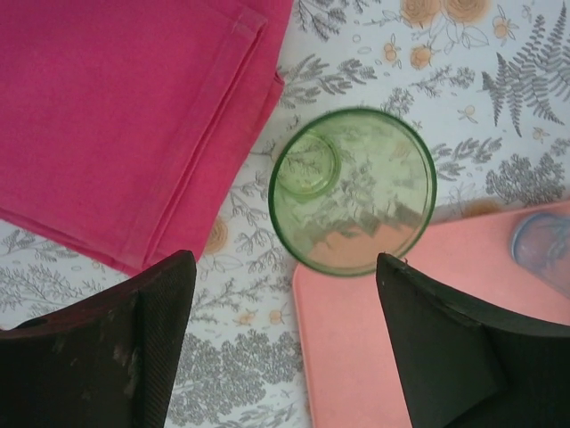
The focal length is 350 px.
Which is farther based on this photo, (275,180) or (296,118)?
(296,118)

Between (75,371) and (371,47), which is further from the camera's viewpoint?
(371,47)

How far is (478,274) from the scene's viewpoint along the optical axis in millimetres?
346

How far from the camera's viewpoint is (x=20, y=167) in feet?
0.77

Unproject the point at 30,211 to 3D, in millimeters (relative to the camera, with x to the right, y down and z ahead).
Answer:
(-178, -2, 245)

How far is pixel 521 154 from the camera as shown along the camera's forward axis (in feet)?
1.06

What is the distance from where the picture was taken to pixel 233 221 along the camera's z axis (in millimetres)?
306

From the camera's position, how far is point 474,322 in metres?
0.07

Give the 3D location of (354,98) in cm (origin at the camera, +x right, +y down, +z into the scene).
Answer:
(6.1, -9.7, 29.2)

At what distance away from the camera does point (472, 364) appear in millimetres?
71

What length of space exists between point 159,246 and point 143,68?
0.12 metres

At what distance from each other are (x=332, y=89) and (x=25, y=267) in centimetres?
30.0

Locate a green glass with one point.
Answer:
[352, 191]

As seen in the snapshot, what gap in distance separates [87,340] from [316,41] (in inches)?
10.74

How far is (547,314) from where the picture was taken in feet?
1.21

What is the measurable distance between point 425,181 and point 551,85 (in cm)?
24.0

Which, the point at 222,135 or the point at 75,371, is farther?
the point at 222,135

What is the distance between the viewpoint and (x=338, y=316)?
338 mm
